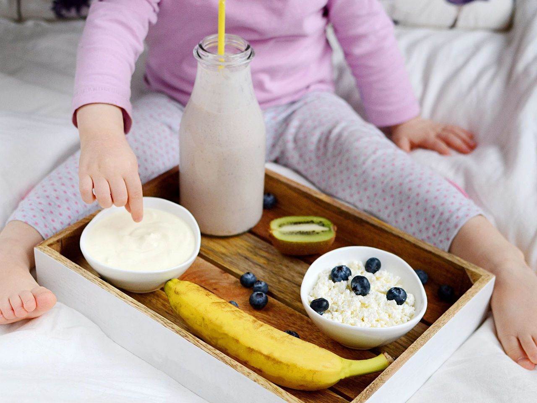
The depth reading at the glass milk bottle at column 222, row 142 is 819 mm.
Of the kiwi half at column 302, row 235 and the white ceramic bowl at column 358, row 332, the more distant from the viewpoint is the kiwi half.
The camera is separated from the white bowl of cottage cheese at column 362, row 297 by 760 mm.
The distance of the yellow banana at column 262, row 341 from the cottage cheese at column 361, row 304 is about 99 mm.
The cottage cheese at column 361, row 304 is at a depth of 756 mm.
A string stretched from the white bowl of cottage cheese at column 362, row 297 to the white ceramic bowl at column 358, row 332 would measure 42 mm.
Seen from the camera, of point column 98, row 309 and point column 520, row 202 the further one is point column 520, row 202.
